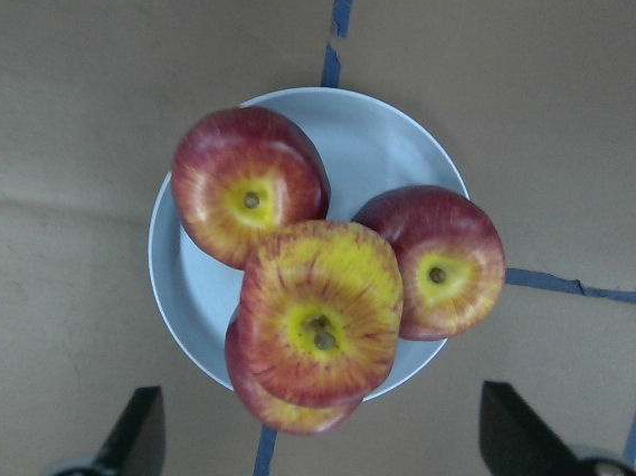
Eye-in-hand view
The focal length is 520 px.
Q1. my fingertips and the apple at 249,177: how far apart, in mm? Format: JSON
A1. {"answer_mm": 100}

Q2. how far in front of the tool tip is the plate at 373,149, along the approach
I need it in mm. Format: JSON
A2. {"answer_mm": 140}

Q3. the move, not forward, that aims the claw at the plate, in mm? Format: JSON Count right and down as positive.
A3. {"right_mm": 40, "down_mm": -76}

